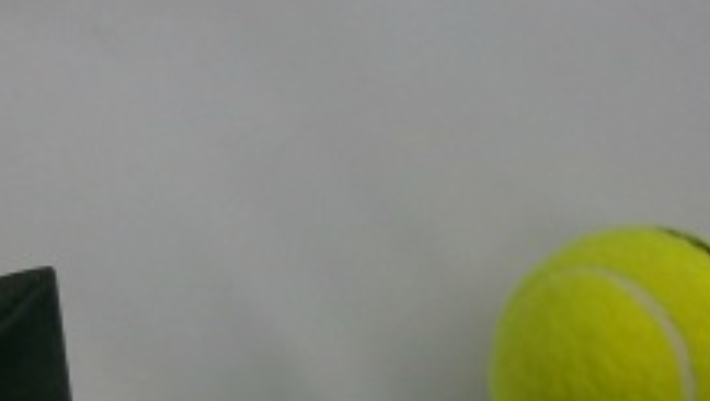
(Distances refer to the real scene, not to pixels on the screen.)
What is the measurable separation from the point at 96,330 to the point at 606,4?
0.666 ft

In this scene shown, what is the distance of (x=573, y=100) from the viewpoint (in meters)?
0.238

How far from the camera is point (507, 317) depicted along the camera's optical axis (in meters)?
0.158

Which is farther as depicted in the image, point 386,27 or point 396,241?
point 386,27

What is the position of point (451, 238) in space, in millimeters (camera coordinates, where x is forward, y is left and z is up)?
(211, -28, -11)

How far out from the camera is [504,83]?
0.789 feet

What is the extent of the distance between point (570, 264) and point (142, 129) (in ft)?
0.453

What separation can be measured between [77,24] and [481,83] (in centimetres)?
13.7

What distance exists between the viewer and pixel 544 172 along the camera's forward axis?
22.4cm

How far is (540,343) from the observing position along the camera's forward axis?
0.144m

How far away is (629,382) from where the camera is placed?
0.130 metres

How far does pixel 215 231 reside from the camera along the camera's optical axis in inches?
8.18

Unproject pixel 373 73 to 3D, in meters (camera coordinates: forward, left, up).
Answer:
(0.239, -0.006, 0.041)

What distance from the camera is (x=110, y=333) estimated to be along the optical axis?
0.191m

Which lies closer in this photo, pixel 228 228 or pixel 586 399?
pixel 586 399

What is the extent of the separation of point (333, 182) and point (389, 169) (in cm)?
1.8

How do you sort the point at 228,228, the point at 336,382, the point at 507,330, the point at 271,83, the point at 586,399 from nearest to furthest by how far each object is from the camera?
the point at 586,399 < the point at 507,330 < the point at 336,382 < the point at 228,228 < the point at 271,83

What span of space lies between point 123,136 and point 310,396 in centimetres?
10.1

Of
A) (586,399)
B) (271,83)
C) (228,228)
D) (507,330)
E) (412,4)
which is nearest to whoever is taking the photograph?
(586,399)

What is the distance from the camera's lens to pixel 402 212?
8.43 inches

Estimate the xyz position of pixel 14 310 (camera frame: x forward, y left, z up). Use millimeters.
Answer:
(75, 36, -12)

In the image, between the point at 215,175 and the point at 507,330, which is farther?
the point at 215,175
